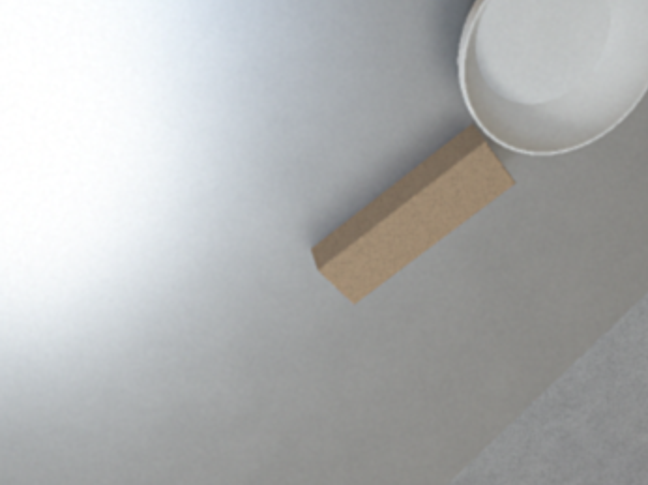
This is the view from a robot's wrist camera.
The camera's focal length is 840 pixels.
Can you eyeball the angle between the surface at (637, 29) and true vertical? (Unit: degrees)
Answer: 34
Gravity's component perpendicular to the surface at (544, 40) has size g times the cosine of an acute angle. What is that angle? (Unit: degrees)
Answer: 0
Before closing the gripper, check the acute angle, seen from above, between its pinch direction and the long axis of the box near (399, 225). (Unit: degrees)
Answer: 34
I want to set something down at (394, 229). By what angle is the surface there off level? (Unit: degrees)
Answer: 1
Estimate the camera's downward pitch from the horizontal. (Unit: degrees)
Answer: 56
